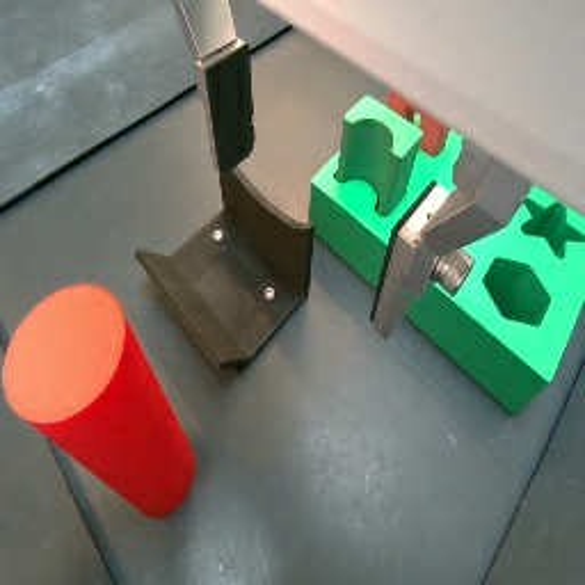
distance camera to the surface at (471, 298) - 11.2 in
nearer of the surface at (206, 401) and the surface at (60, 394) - The surface at (60, 394)
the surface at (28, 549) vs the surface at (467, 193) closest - The surface at (467, 193)
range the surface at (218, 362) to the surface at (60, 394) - 5.4 in
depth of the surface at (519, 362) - 10.4 in
